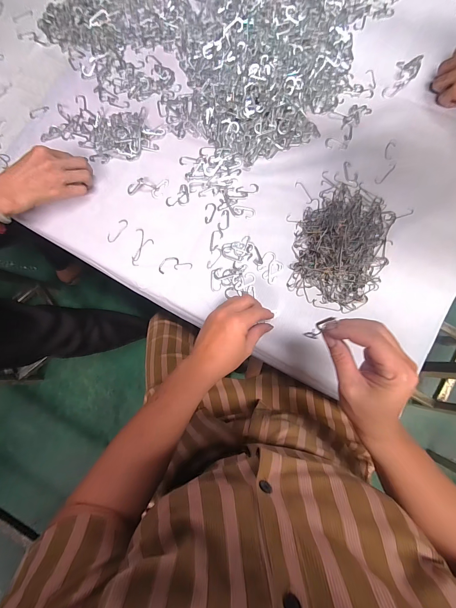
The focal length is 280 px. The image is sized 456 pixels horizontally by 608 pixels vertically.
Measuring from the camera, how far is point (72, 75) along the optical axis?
512 mm

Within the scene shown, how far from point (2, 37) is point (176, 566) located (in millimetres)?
876

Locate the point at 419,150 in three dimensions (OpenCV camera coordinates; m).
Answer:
(0.311, -0.249, 0.453)

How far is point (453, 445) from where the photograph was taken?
1115 mm

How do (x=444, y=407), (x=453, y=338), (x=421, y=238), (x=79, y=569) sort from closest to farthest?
(x=79, y=569) < (x=421, y=238) < (x=444, y=407) < (x=453, y=338)

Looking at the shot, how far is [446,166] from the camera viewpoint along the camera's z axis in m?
0.442

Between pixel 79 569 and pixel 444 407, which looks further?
pixel 444 407

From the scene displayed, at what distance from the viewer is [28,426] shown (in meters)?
1.182

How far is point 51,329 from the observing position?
0.736 meters

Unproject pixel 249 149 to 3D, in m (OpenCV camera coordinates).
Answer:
(0.035, -0.253, 0.457)

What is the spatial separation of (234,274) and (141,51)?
464 mm

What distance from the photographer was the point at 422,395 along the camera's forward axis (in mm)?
1022

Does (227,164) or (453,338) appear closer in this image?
(227,164)

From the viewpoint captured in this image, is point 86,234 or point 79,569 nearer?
point 79,569

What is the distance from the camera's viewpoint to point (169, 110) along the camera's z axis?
0.492 meters

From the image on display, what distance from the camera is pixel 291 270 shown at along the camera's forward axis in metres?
0.430

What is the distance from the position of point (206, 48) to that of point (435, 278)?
55.3 cm

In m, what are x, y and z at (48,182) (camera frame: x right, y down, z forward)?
(-0.261, -0.178, 0.406)

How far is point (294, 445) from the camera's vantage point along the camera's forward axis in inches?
14.19

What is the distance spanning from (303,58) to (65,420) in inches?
56.14

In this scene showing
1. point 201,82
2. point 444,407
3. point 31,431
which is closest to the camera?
point 201,82

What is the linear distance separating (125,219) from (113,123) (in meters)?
0.171

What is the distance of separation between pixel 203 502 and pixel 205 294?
0.271 metres
